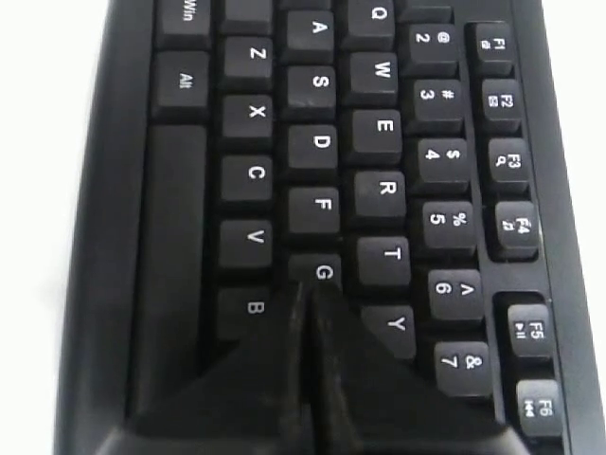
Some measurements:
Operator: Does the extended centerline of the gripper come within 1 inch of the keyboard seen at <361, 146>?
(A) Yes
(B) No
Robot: B
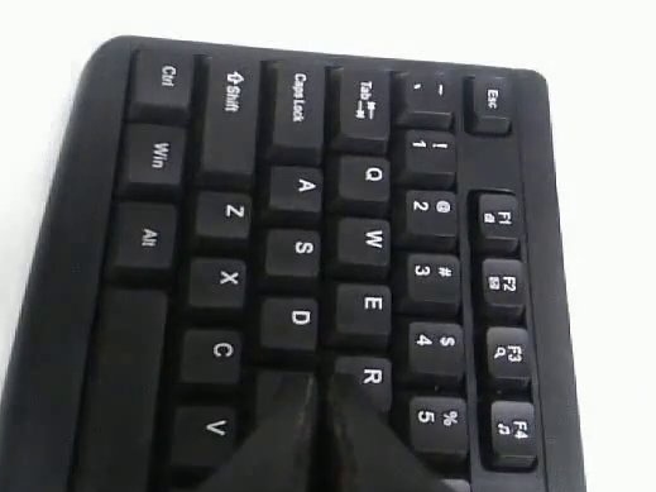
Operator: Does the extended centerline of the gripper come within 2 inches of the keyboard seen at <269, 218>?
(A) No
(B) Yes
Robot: B
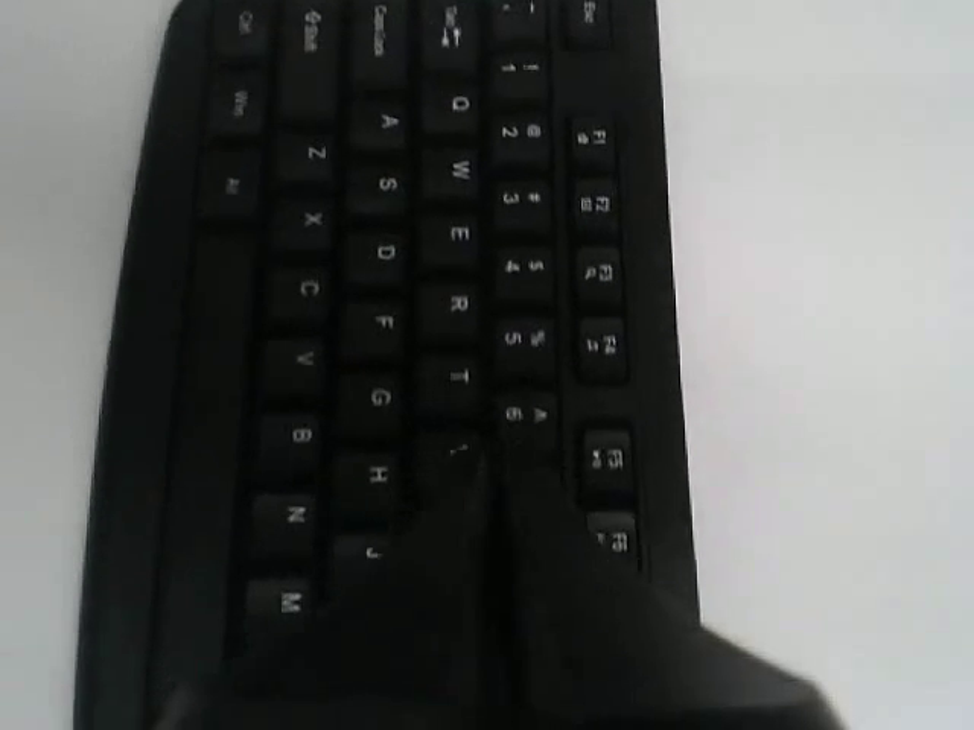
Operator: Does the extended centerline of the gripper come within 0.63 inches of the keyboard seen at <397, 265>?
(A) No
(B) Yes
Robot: A
